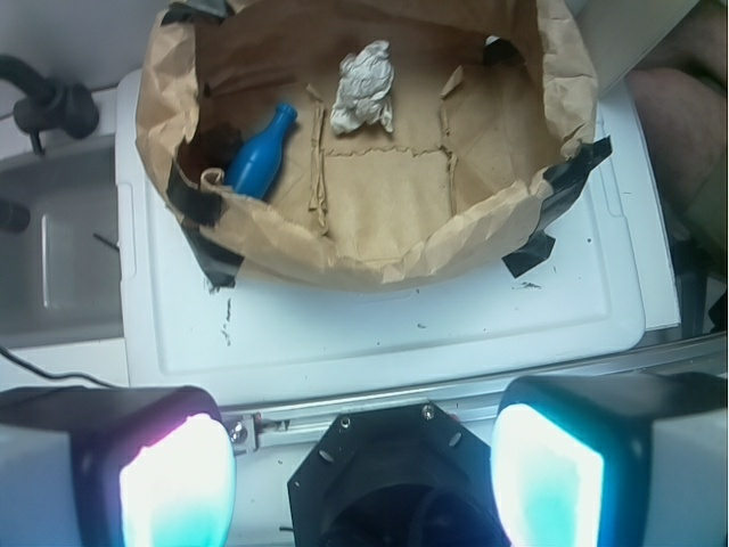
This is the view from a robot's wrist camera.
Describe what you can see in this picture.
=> An open brown paper bag with black tape on its rim holds a blue bottle-shaped object and a crumpled whitish wad, with parts of a gripper at the bottom of the view.
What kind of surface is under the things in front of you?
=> They are on a flat white plastic surface beside a grey sink.
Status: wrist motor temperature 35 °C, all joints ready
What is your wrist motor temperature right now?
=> 35 °C
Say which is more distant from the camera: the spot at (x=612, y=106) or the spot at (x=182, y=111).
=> the spot at (x=612, y=106)
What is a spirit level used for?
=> A spirit level is used to check whether a surface is perfectly horizontal or vertical.
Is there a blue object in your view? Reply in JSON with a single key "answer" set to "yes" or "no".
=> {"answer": "yes"}
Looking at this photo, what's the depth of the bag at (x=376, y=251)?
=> 11.7 inches
